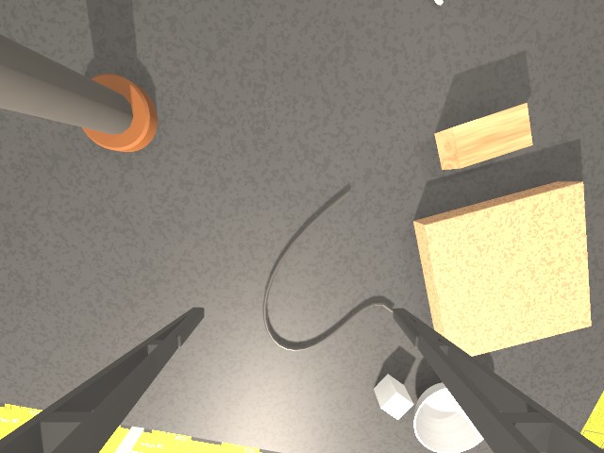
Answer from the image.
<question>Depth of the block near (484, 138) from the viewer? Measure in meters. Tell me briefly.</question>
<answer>0.294 m from the camera.</answer>
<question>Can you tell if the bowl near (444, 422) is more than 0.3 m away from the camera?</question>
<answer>yes</answer>
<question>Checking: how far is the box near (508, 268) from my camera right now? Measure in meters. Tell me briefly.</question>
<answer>Looks like 0.332 m.</answer>
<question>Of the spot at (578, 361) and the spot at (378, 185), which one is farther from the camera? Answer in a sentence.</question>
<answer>The spot at (578, 361) is further away.</answer>
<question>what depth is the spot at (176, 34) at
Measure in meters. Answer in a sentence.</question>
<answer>I'd say 0.301 m.</answer>
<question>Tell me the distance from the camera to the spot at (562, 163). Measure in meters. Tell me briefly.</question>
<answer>Close to 0.340 m.</answer>
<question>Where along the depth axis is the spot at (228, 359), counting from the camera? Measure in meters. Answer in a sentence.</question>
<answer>It's roughly 0.386 m from the lens.</answer>
